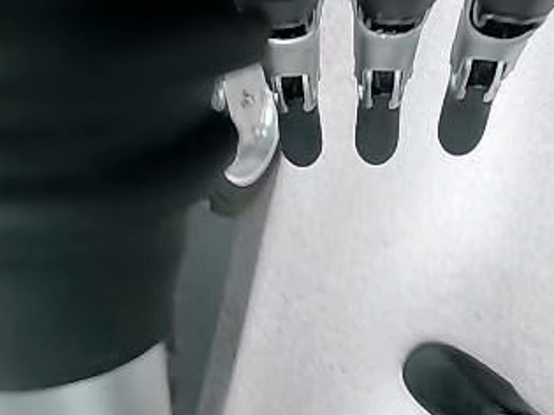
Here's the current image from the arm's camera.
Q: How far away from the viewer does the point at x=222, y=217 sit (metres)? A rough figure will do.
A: Somewhere near 0.54 m.
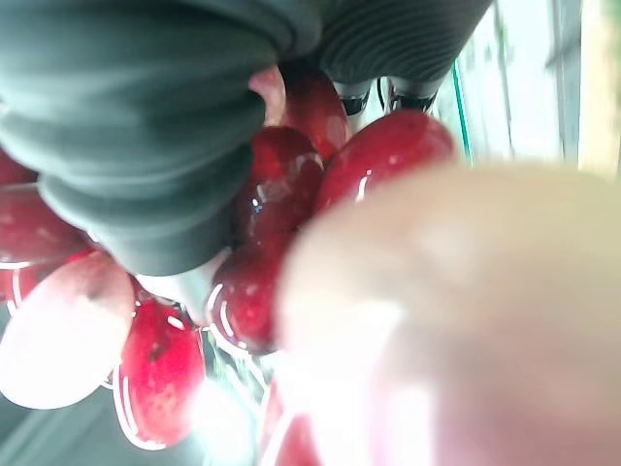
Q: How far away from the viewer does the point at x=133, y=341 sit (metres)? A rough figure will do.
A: Somewhere near 0.09 m.
